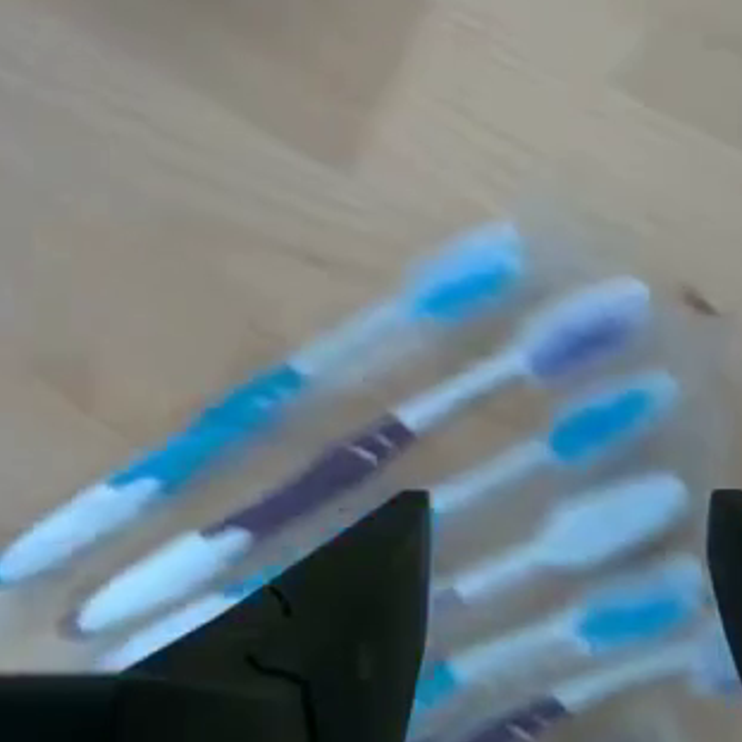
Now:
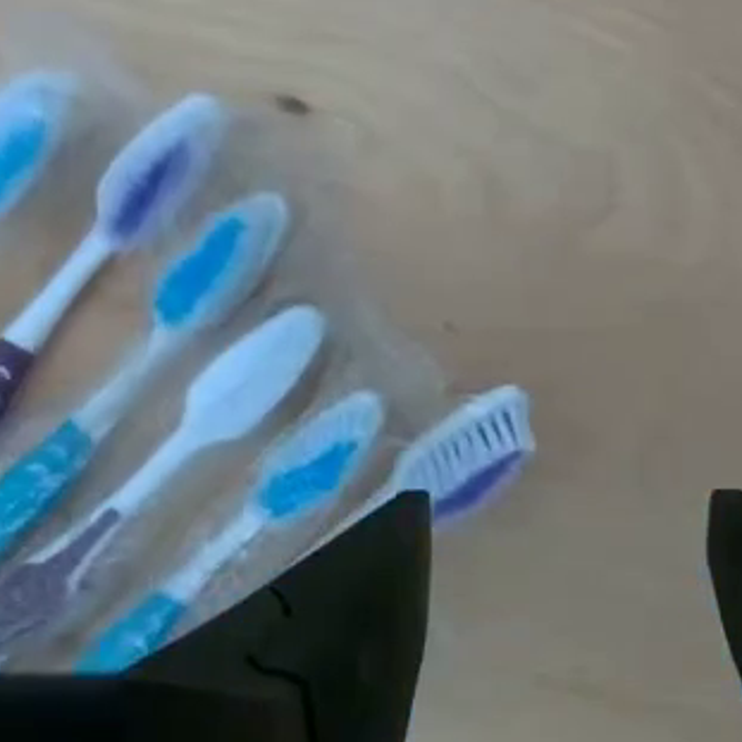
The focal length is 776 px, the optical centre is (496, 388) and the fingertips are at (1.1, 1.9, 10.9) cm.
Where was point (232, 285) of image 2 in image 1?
[616, 438]
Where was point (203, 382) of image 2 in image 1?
[562, 510]
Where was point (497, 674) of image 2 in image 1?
out of view
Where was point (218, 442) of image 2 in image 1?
[558, 564]
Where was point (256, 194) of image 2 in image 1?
[658, 371]
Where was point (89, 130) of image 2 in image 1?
[541, 282]
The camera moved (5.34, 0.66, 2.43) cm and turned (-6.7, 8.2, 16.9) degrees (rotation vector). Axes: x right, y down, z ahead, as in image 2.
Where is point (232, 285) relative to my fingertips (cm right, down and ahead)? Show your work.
Same point in image 1: (616, 438)
Lens distortion: small
Without the rotation = (616, 438) rotated by (6.7, -8.2, -16.9) degrees = (502, 328)
Parallax in x = 502 − 232 = 270 px
Pixels from centre = 502 − 496 = 6 px
Depth = (focal length × move right − pixels from centre × move ahead) ÷ parallax = (776 × 5.34 − 6 × 2.43) ÷ 270 = (4143.84 − 14.58) ÷ 270 = 4129.26 ÷ 270 = 15.3 cm
Right of the camera = (x − centre x) × depth ÷ focal length = (232 − 496) × 15.3 ÷ 776 = -5.2 cm
Down from the camera = (y − centre y) × depth ÷ focal length = (285 − 388) × 15.3 ÷ 776 = -2.0 cm
Offset = (right, down, depth) − fingertips = (-5.2, -2.0, 15.3) − (1.1, 1.9, 10.9) = (-6.3, -3.9, 4.4) cm
If I closed now, would that point be between the fingertips? no
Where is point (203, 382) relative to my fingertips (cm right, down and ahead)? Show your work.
Same point in image 1: (562, 510)
Lens distortion: small
Without the rotation = (562, 510) rotated by (6.7, -8.2, -16.9) degrees = (471, 411)
Parallax in x = 471 − 203 = 268 px
Pixels from centre = 471 − 496 = -25 px
Depth = (focal length × move right − pixels from centre × move ahead) ÷ parallax = (776 × 5.34 − (-25) × 2.43) ÷ 268 = (4143.84 − (-60.75)) ÷ 268 = 4204.59 ÷ 268 = 15.7 cm
Right of the camera = (x − centre x) × depth ÷ focal length = (203 − 496) × 15.7 ÷ 776 = -5.9 cm
Down from the camera = (y − centre y) × depth ÷ focal length = (382 − 388) × 15.7 ÷ 776 = -0.1 cm
Offset = (right, down, depth) − fingertips = (-5.9, -0.1, 15.7) − (1.1, 1.9, 10.9) = (-7.0, -2.0, 4.8) cm
If I closed now, would that point be between the fingertips? no
